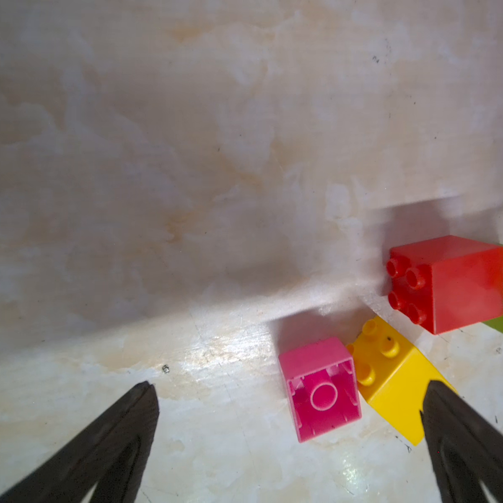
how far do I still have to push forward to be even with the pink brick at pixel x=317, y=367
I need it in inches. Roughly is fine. 1 inch
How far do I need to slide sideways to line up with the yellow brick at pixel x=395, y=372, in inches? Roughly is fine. right: 2 inches
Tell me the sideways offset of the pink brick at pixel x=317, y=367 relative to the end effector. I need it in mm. right: 14 millimetres
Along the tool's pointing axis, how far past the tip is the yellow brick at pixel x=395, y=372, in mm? 25 millimetres
